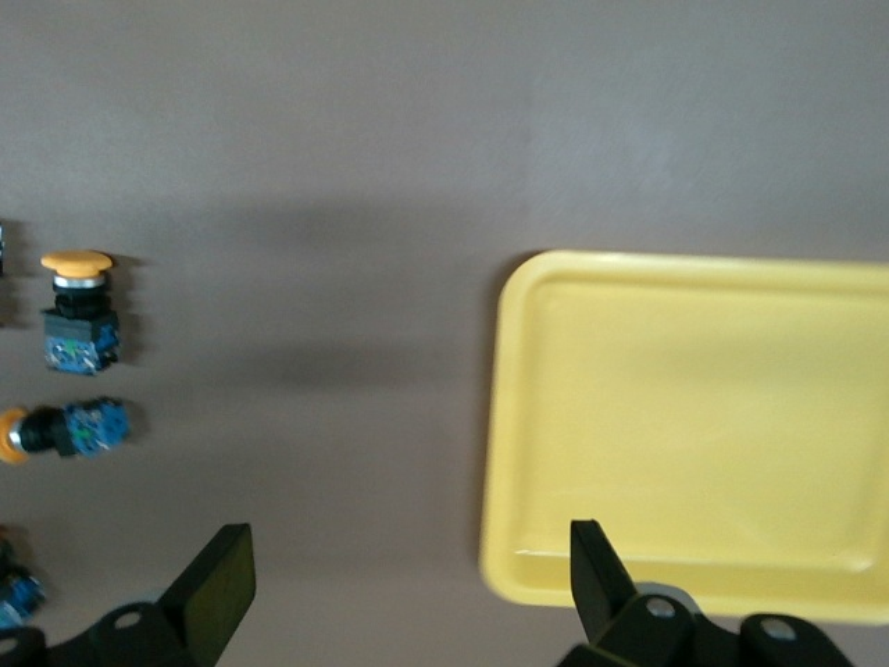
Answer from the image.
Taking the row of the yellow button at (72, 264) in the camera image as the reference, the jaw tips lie below it.
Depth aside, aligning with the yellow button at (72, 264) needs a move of 0.230 metres left and 0.084 metres up.
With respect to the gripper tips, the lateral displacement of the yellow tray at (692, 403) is 0.189 metres right.
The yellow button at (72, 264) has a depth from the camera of 0.345 metres.
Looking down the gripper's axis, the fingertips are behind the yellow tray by 0.220 metres.
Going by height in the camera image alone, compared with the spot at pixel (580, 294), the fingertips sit lower.
